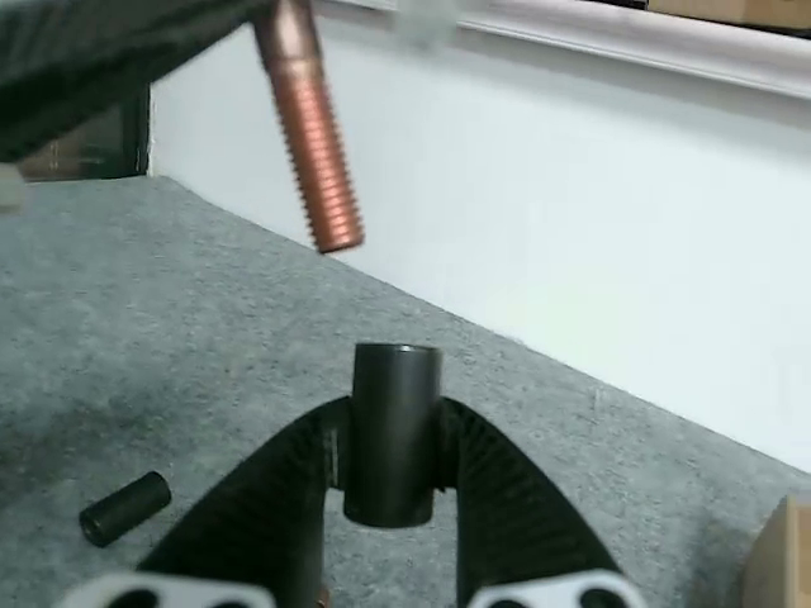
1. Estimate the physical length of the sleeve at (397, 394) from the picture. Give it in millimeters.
Taking its longest dimension, the sleeve at (397, 394) measures about 34 mm.
